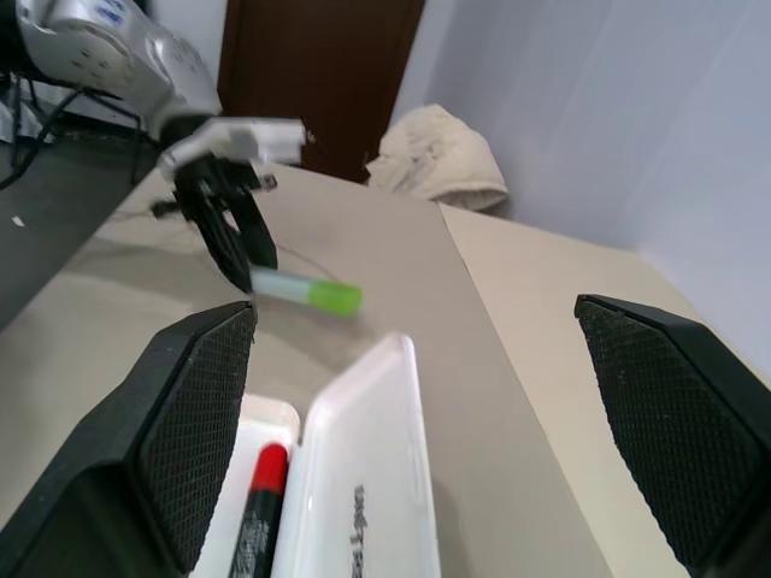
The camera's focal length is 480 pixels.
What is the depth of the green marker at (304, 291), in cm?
37.2
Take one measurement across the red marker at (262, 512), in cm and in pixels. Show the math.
Real size ≈ 1.7 cm
Edges: (246, 509), (280, 517)
Apparent size = √((280 − 246)² + (517 − 509)²) = 35 px
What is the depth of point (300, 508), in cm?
24.0
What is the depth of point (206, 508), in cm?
7.2
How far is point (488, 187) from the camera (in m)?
1.071
